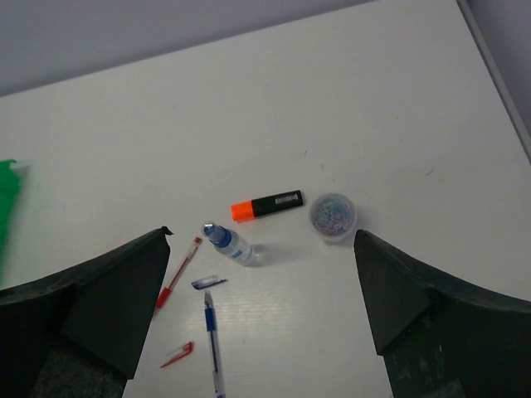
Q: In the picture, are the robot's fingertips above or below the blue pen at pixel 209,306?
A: Above.
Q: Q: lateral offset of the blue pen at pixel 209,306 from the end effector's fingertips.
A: 8.1 cm left.
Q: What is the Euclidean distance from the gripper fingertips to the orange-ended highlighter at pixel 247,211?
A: 32.6 cm.
